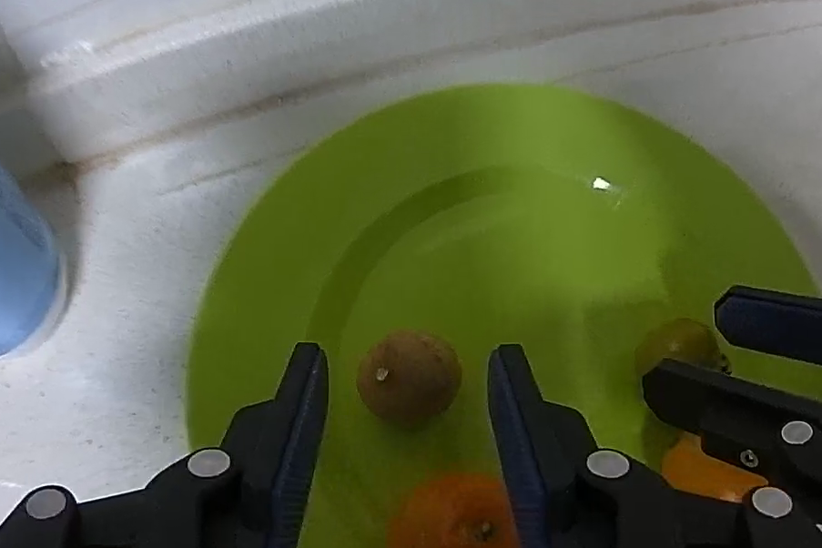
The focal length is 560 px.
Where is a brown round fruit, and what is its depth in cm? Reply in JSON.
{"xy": [409, 377], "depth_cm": 14.5}
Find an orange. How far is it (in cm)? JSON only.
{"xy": [461, 547], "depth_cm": 11.1}
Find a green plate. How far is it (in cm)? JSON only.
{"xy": [505, 145], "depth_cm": 20.3}
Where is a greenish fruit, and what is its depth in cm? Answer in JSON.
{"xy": [677, 342], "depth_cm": 15.3}
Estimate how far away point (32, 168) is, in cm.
19.6
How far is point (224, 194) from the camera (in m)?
0.20
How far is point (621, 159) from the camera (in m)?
0.20
